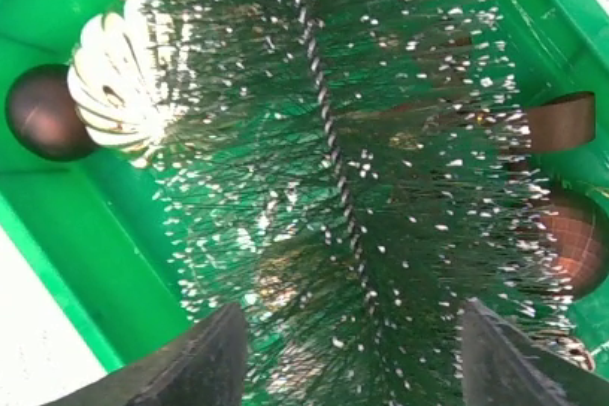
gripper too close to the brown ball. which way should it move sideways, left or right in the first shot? right
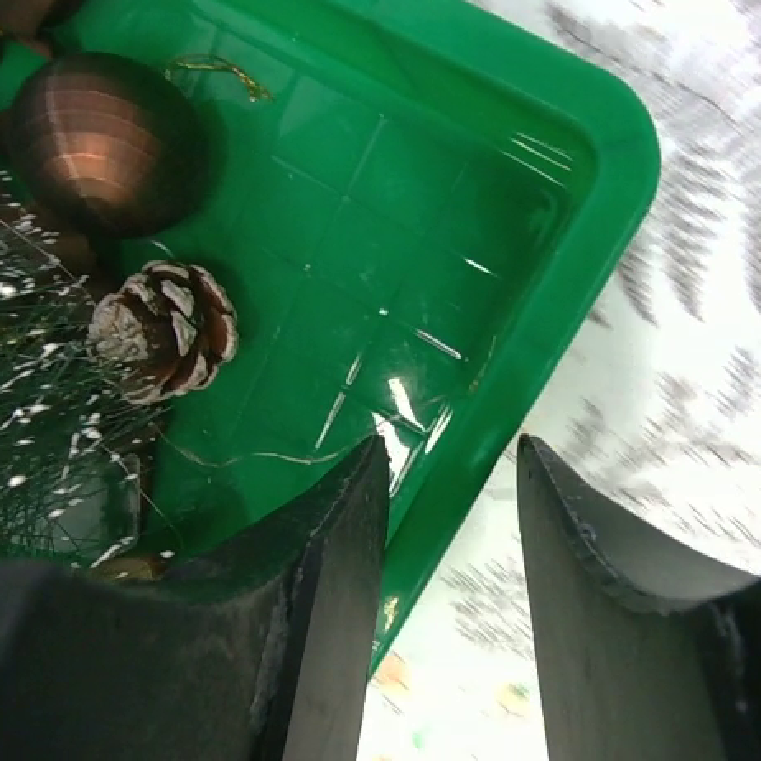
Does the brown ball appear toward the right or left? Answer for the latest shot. left
